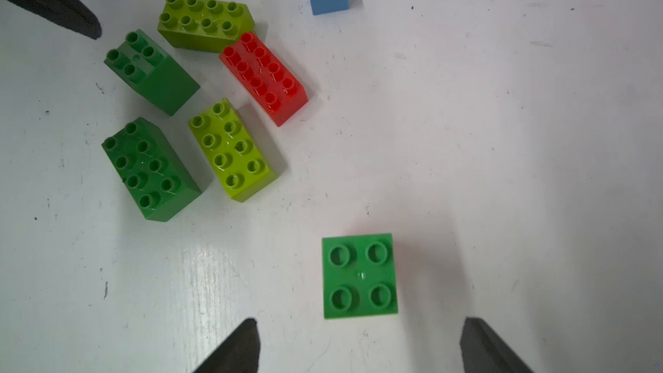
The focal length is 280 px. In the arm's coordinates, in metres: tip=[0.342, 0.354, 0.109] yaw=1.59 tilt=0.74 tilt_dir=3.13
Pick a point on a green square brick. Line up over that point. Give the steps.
Green square brick: at (360, 276)
Spot straight below the gripper: (358, 321)
Error right in the image ≈ 0.000 m
Error up in the image ≈ 0.017 m
Image right, in the arm's axes = (cos(yaw), sin(yaw)) = (cos(1.59), sin(1.59)) = (-0.019, 1.000)
Image up, in the arm's axes = (-sin(yaw), cos(yaw)) = (-1.000, -0.019)
Move = error right · image right + error up · image up = 0.000 · (-0.019, 1.000) + 0.017 · (-1.000, -0.019) = (-0.017, 0.000) m
New position = tip + move = (0.342, 0.354) + (-0.017, 0.000) = (0.325, 0.354) m
Length of the move = √((-0.017)² + 0.000²) = 0.017 m
Lined up already (within 0.02 m)? 0.017 < 0.02, so yes
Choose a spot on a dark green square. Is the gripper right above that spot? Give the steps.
Dark green square: at (150, 70)
Spot straight below the gripper: (358, 321)
Error right in the image ≈ -0.141 m
Error up in the image ≈ 0.138 m
Image right, in the arm's axes = (cos(yaw), sin(yaw)) = (cos(1.59), sin(1.59)) = (-0.019, 1.000)
Image up, in the arm's axes = (-sin(yaw), cos(yaw)) = (-1.000, -0.019)
Move = error right · image right + error up · image up = -0.141 · (-0.019, 1.000) + 0.138 · (-1.000, -0.019) = (-0.135, -0.144) m
New position = tip + move = (0.342, 0.354) + (-0.135, -0.144) = (0.207, 0.210) m
Length of the move = √((-0.135)² + (-0.144)²) = 0.197 m
Lined up (within 0.02 m)? 0.197 ≥ 0.02, so no
